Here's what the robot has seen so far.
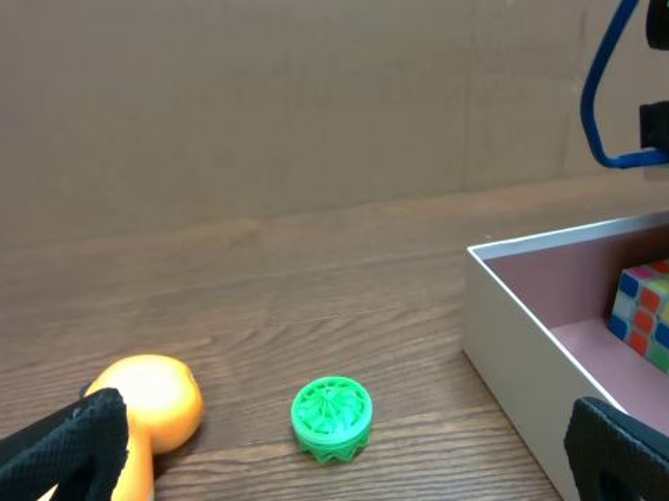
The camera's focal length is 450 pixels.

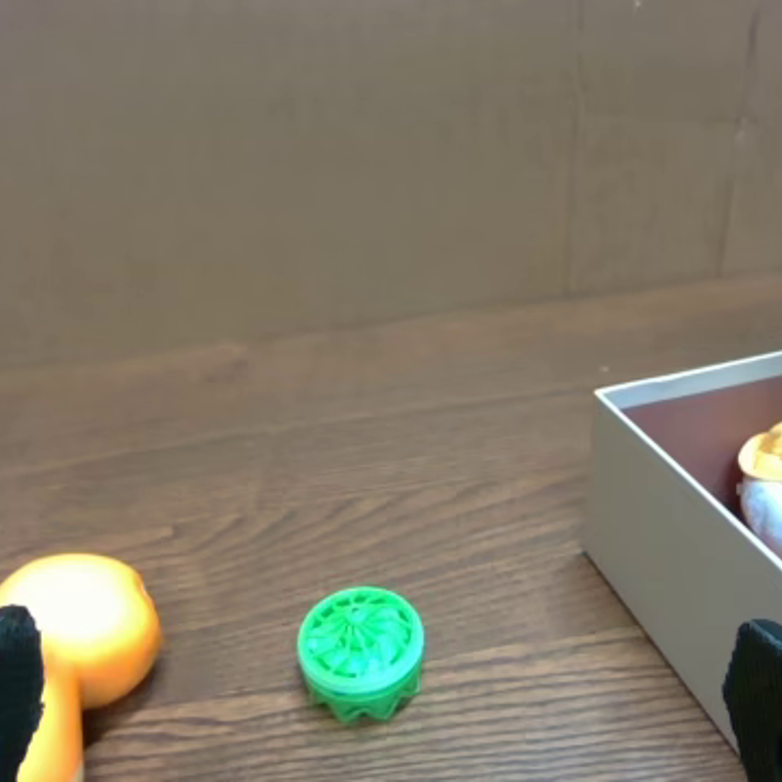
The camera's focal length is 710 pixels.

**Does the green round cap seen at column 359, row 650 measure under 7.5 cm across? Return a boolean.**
True

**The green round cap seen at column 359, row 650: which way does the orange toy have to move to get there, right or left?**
Right

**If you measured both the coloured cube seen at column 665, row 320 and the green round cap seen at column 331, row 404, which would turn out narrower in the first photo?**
The green round cap

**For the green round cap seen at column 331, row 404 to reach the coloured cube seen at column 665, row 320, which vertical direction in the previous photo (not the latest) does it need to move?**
Up

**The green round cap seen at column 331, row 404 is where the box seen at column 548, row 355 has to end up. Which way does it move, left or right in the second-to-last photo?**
Left

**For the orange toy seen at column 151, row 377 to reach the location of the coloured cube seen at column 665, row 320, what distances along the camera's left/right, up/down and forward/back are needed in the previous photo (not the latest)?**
33.4 cm right; 2.9 cm up; 3.3 cm forward

